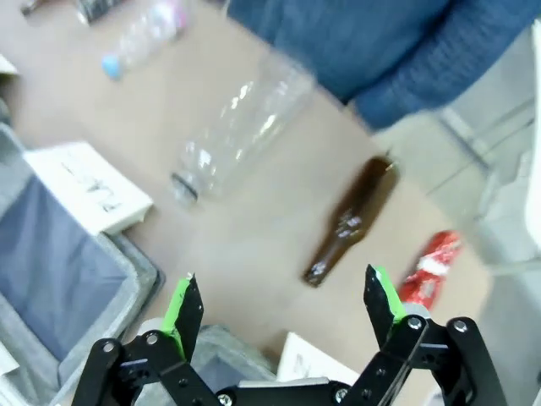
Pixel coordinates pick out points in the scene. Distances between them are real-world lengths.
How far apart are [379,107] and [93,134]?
0.452 m

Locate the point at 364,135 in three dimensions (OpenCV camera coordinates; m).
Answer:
(0.145, -0.114, 0.452)

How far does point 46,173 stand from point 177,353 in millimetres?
274

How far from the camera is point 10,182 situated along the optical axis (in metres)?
0.316

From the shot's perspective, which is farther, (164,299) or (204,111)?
(204,111)

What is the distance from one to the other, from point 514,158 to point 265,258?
1.712 meters

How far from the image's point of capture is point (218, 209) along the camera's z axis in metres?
0.387

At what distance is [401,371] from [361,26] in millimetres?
439

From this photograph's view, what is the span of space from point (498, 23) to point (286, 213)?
1.276 feet

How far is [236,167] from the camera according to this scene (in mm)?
402

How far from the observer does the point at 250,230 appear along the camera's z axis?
15.35 inches

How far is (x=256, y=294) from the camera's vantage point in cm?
37.5

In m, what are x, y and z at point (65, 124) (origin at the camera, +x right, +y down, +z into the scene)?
(-0.298, -0.123, 0.366)

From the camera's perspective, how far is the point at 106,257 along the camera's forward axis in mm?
339

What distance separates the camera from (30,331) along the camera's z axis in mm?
295

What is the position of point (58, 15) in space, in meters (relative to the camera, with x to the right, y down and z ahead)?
(-0.401, -0.367, 0.396)

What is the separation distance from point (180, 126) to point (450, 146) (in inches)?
63.89

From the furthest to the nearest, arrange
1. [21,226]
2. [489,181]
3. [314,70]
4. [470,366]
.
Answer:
[489,181], [314,70], [21,226], [470,366]

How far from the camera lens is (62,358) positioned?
300 millimetres

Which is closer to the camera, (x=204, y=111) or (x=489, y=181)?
(x=204, y=111)

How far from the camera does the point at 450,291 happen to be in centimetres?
43.4

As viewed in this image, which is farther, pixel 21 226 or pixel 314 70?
pixel 314 70

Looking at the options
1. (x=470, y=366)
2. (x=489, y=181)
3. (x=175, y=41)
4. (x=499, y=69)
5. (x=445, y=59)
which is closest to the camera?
(x=470, y=366)
